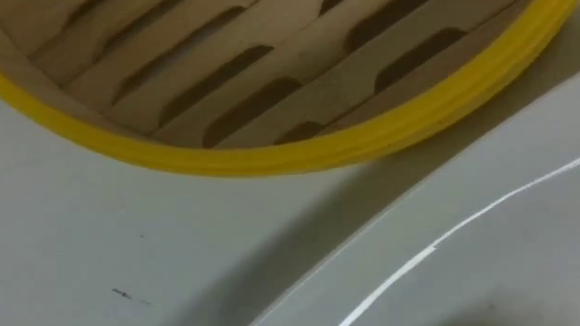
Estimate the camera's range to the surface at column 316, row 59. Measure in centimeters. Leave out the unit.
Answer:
25.9
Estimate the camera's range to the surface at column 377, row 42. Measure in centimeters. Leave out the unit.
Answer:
25.3
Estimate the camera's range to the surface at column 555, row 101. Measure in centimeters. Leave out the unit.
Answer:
24.5
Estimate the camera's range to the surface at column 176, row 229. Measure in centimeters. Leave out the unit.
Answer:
29.9
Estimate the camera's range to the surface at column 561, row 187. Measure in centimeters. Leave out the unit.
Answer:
26.1
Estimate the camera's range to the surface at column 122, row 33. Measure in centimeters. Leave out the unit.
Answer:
26.6
